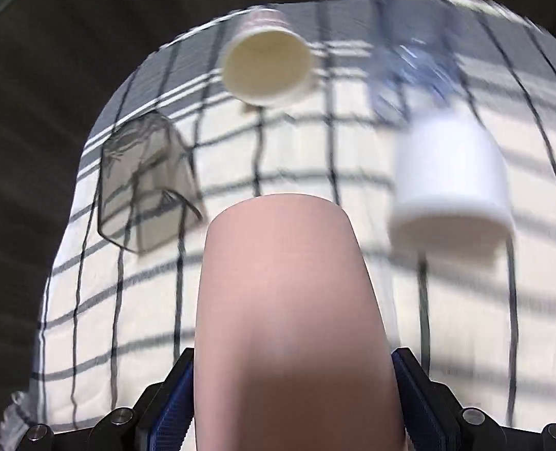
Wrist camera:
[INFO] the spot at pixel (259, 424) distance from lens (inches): 2.6
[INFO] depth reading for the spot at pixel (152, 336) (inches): 8.0
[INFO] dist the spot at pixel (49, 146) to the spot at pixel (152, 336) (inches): 31.9
